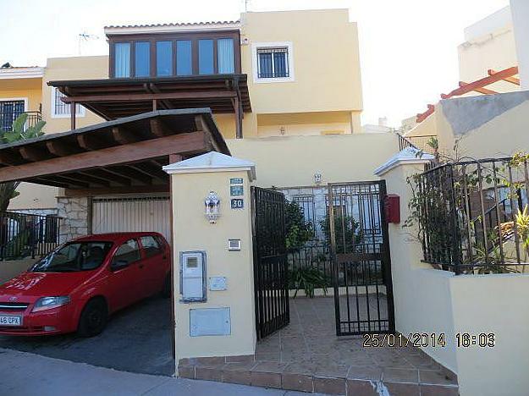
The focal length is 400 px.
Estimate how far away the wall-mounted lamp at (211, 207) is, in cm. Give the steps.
Edge pixels: (212, 190), (212, 223)
Actual size ≈ 39.9 cm
Size in pixels = 223 − 190 = 33 px
Distance = focal length × actual size / size in pixels = 400 × 39.9 / 33 = 483.6 cm
